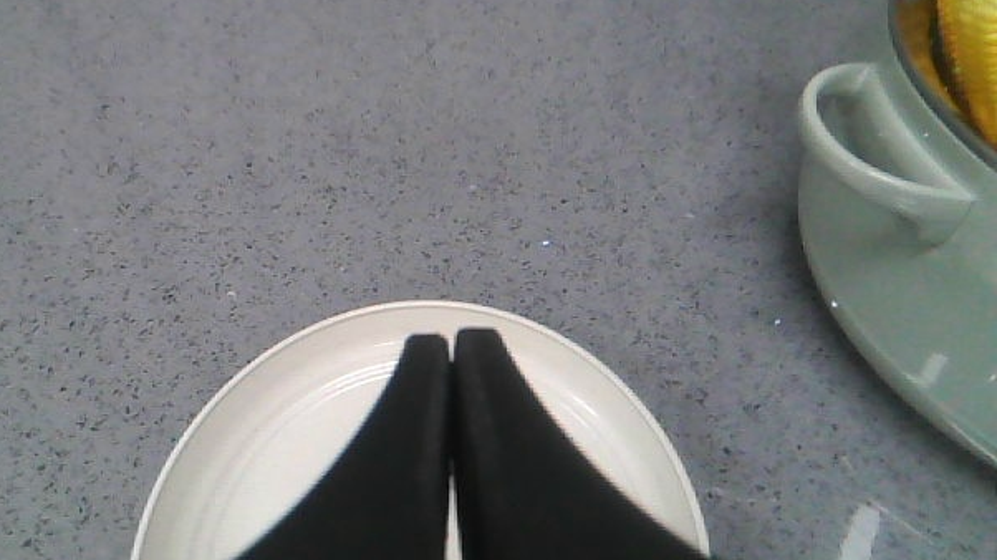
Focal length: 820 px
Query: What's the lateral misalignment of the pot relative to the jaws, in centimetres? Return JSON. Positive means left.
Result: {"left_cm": -15.8}
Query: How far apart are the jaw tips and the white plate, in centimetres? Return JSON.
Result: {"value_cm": 22.9}
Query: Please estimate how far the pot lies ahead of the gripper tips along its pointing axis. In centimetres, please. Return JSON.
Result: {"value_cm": 16.5}
